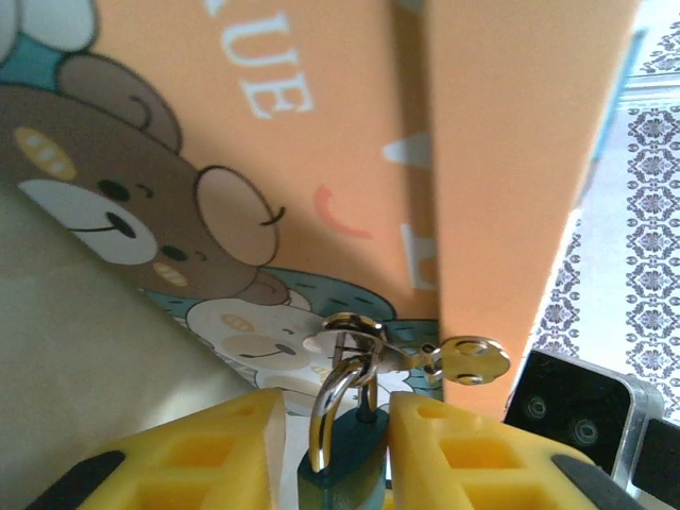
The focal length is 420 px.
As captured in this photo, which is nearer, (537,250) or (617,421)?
(537,250)

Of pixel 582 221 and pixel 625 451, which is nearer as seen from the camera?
pixel 625 451

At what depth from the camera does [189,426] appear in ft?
0.238

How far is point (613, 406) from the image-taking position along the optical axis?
135mm

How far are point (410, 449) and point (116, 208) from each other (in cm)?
6.0

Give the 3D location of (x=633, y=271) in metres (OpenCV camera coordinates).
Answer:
(0.464, 0.020, 0.638)

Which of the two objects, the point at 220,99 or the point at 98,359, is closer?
the point at 220,99

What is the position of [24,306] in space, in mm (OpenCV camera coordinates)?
(-50, 8, 67)

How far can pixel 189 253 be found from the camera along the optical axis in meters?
0.068

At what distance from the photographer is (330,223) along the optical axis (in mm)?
57

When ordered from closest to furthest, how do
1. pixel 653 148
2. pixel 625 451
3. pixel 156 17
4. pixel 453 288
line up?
1. pixel 156 17
2. pixel 453 288
3. pixel 625 451
4. pixel 653 148

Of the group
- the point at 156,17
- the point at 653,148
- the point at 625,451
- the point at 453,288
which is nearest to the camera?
the point at 156,17

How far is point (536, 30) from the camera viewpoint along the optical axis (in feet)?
0.102

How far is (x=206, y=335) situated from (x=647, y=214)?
0.752 m

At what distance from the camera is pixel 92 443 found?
0.081 metres

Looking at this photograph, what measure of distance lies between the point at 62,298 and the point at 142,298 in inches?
0.78

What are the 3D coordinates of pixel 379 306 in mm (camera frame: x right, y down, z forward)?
(8, 8, 73)

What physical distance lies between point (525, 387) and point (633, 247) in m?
0.626

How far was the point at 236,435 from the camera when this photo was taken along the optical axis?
0.230 ft

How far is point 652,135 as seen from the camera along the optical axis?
64.7 centimetres

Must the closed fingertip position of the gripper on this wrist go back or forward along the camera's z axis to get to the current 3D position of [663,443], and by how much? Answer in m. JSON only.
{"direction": "forward", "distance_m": 0.032}

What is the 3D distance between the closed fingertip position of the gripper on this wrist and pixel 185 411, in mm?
42

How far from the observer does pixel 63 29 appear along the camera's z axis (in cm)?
3.9

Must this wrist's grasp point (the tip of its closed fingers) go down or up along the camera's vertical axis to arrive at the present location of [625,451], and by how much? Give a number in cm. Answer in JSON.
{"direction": "down", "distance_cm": 2.7}

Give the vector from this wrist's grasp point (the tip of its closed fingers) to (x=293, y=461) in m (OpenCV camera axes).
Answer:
(-0.017, 0.050, 0.080)

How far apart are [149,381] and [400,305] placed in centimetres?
6.2
